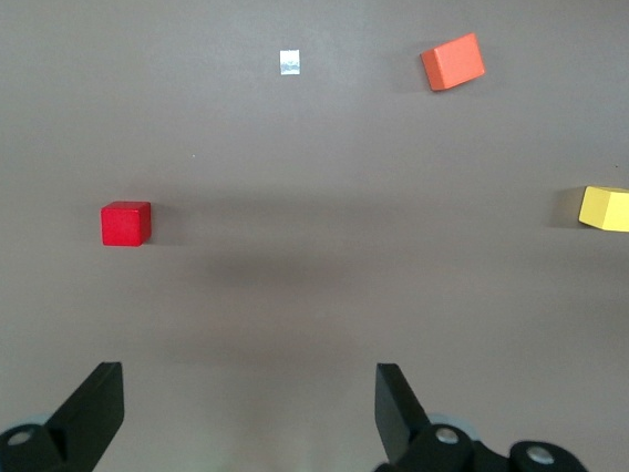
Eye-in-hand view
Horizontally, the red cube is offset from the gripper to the left.
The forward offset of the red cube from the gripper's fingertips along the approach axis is 37.4 cm.
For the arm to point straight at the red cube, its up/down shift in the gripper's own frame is 1.4 cm up.
